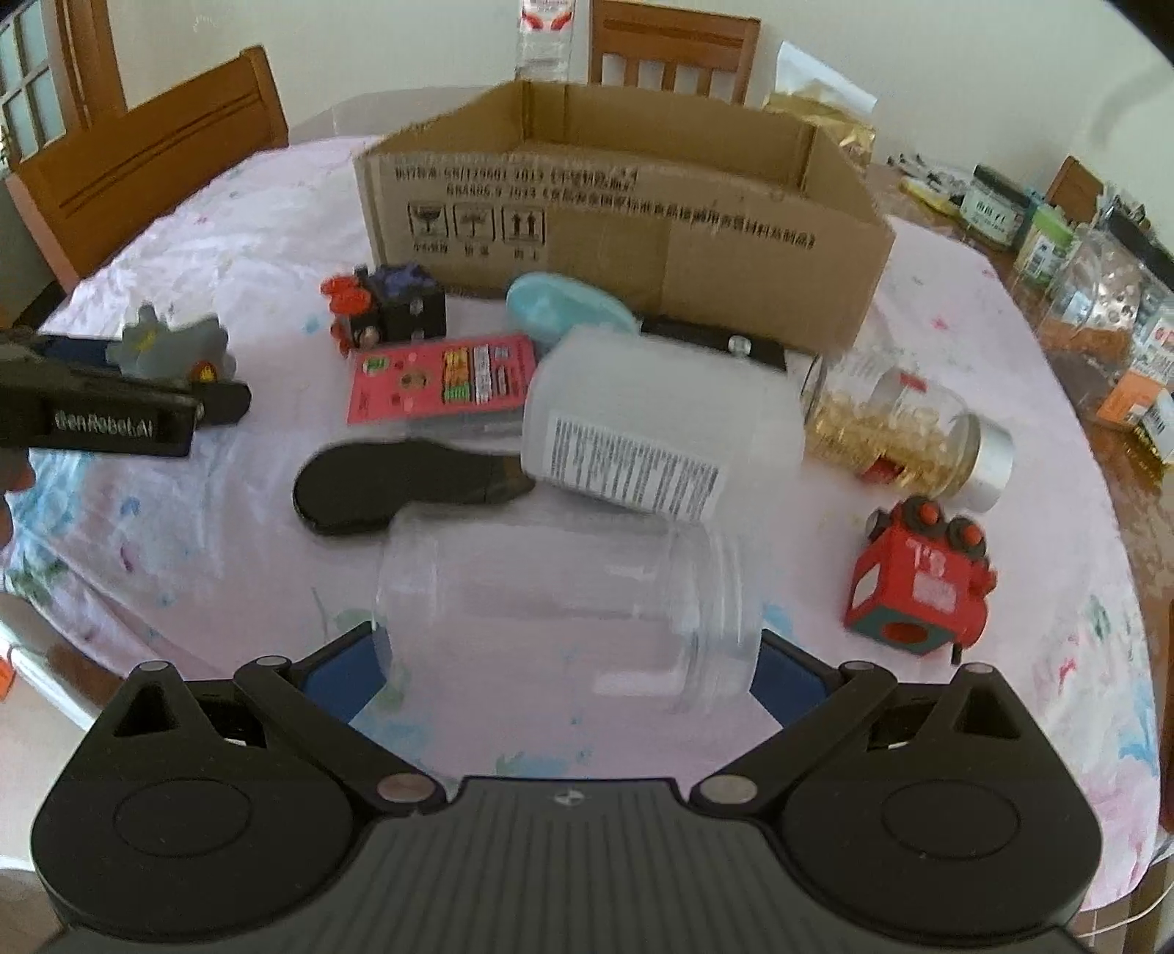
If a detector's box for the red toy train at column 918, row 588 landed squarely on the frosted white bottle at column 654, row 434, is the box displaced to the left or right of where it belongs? left
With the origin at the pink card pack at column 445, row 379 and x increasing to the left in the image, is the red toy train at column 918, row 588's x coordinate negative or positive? negative
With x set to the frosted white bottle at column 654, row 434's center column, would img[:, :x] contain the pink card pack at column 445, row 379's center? yes
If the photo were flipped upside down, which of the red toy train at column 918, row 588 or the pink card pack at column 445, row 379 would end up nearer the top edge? the red toy train
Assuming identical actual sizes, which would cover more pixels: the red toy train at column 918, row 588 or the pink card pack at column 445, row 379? the red toy train
